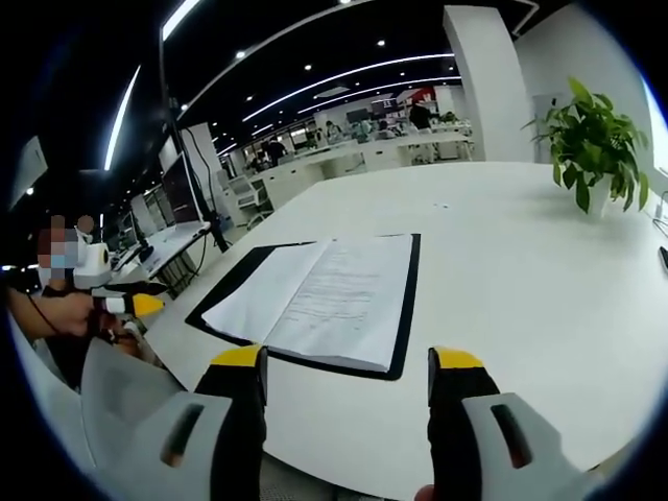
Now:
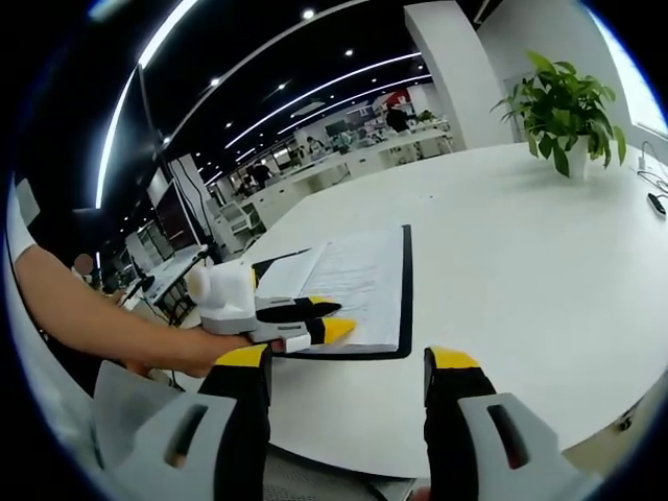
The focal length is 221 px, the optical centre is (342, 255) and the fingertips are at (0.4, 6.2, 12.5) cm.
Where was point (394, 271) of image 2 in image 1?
[396, 284]
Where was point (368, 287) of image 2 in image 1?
[368, 297]
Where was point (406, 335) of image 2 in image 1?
[400, 355]
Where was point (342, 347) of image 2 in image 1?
[335, 358]
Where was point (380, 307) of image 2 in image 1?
[377, 321]
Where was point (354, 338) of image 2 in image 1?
[347, 350]
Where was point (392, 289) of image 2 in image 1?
[392, 303]
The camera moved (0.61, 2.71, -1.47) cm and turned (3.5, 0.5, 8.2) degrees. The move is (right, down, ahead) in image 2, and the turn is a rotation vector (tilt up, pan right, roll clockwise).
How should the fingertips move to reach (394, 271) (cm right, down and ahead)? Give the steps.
In image 1: (396, 284)
Lens distortion: small
With the camera's turn undone = (396, 284) rotated by (-3.5, -0.5, -8.2) degrees = (399, 290)
Disparity in y = 290 - 271 = 19 px
Pixels from centre = 290 - 255 = 35 px
Depth = (focal length * move down - pixels from centre * move ahead) / disparity = (221 * 2.71 - 35 * (-1.47)) / 19 = (598.91 - (-51.45)) / 19 = 650.36 / 19 = 34.2 cm
Right of the camera = (x - centre x) * depth / focal length = (394 - 342) * 34.2 / 221 = 8.0 cm
Down from the camera = (y - centre y) * depth / focal length = (271 - 255) * 34.2 / 221 = 2.5 cm
From the fingertips = (right, down, depth) - fingertips = (8.0, 2.5, 34.2) - (0.4, 6.2, 12.5) = (7.6, -3.7, 21.7) cm
Would closing now pinch that exact spot? no
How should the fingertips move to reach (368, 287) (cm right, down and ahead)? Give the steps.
In image 1: (368, 297)
Lens distortion: small
With the camera's turn undone = (368, 297) rotated by (-3.5, -0.5, -8.2) degrees = (373, 307)
Disparity in y = 307 - 287 = 20 px
Pixels from centre = 307 - 255 = 52 px
Depth = (focal length * move down - pixels from centre * move ahead) / disparity = (221 * 2.71 - 52 * (-1.47)) / 20 = (598.91 - (-76.44)) / 20 = 675.35 / 20 = 33.8 cm
Right of the camera = (x - centre x) * depth / focal length = (368 - 342) * 33.8 / 221 = 4.0 cm
Down from the camera = (y - centre y) * depth / focal length = (287 - 255) * 33.8 / 221 = 4.9 cm
From the fingertips = (right, down, depth) - fingertips = (4.0, 4.9, 33.8) - (0.4, 6.2, 12.5) = (3.6, -1.3, 21.3) cm
Would closing now pinch that exact spot? no
